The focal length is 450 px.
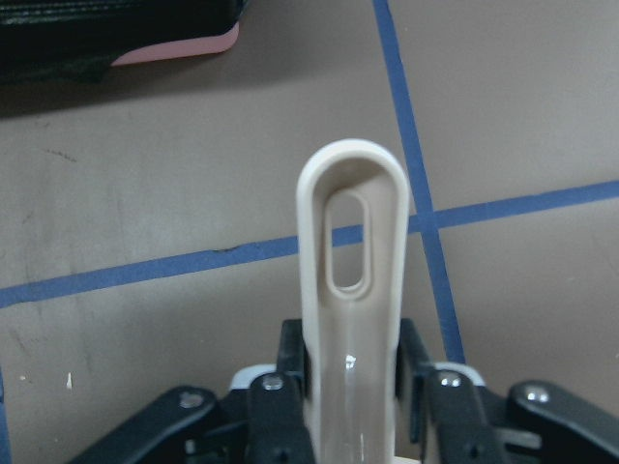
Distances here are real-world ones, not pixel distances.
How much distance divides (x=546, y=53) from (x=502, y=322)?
159 millimetres

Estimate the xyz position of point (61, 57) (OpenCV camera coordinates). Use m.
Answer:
(-0.129, -0.087, 0.226)

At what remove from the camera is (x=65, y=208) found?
239mm

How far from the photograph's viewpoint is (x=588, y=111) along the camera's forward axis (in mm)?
262

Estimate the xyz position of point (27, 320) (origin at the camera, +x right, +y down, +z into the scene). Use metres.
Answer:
(-0.149, 0.046, 0.232)

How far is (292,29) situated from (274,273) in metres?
0.138

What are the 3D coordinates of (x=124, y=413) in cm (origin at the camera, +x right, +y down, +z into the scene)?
(-9.8, 9.3, 23.0)

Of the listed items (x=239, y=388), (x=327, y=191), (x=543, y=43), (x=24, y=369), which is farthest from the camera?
(x=543, y=43)

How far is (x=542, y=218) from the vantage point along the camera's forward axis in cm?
25.3

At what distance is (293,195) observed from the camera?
0.809 feet

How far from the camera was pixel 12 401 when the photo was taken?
0.227m

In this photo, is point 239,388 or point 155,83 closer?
point 239,388

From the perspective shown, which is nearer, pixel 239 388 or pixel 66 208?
pixel 239 388

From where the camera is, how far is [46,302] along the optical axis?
23.4 cm

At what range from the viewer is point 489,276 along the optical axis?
0.814 ft

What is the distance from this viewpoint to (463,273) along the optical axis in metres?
0.248

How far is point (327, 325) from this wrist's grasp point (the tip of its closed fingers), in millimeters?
10

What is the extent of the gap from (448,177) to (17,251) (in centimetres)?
23.4

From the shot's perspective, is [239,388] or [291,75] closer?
[239,388]

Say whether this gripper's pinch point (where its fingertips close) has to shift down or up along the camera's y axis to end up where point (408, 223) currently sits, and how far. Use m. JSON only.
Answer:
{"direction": "up", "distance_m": 0.043}

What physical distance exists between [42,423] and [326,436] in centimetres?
15.5

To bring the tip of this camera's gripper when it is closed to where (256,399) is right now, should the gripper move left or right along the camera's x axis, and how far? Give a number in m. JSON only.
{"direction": "left", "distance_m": 0.025}

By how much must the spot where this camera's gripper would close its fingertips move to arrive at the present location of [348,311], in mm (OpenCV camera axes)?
(0, -9, 5)

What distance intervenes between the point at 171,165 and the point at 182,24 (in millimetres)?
71

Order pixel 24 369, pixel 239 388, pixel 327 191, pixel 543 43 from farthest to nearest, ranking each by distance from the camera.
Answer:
pixel 543 43 > pixel 24 369 > pixel 327 191 > pixel 239 388

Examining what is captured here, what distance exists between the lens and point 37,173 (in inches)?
9.44

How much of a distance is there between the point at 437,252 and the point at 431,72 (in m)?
0.103
